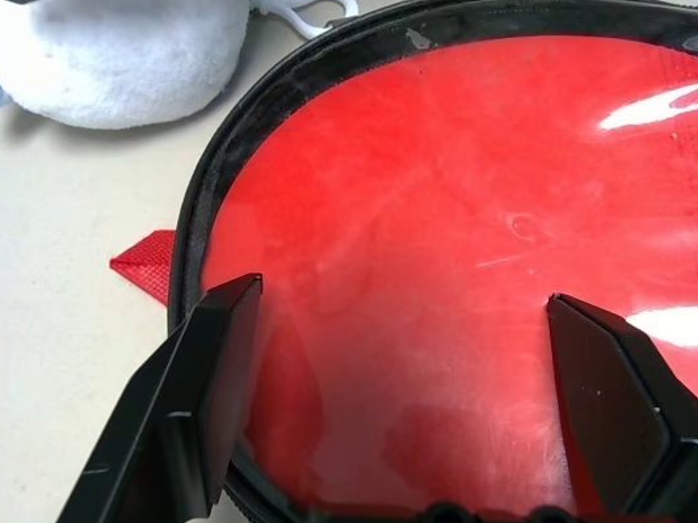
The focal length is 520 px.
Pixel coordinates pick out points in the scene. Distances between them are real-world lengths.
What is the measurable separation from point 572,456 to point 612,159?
9.2 centimetres

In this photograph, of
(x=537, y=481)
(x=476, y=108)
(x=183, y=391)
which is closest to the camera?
(x=183, y=391)

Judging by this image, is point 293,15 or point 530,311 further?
point 293,15

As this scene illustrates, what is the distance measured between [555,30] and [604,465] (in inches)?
5.35

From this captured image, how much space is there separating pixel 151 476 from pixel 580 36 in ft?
0.571

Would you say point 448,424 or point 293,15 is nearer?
point 448,424

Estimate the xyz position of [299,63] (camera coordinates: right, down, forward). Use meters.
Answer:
(-0.016, -0.064, 0.169)

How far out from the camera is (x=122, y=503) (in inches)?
2.57

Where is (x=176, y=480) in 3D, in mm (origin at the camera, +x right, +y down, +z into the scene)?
(-28, 36, 84)

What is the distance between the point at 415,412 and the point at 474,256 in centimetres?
4.7

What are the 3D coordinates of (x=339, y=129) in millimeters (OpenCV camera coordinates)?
(-3, -42, 166)

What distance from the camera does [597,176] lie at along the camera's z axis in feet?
0.507

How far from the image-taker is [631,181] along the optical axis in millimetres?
152

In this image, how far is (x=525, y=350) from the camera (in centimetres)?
13.0

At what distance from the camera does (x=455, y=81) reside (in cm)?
16.7

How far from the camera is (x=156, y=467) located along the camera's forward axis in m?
0.078

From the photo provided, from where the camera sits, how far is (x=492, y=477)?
4.65 inches

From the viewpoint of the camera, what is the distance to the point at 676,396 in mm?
86

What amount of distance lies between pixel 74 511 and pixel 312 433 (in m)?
0.072

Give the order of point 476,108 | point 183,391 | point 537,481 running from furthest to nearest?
point 476,108 → point 537,481 → point 183,391

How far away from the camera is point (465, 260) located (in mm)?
146

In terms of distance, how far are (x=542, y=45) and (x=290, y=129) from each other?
85 millimetres
